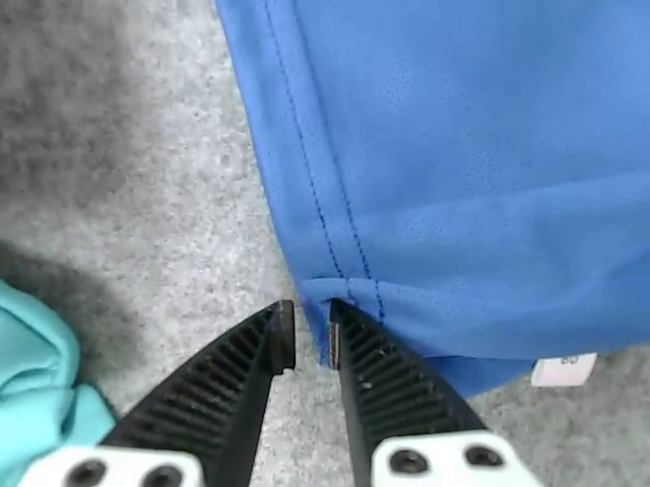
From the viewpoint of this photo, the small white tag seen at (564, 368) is 5.0 inches away.
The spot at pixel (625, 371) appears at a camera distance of 5.2 inches.
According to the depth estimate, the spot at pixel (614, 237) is 4.6 inches from the camera.
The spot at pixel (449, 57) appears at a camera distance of 4.6 inches.
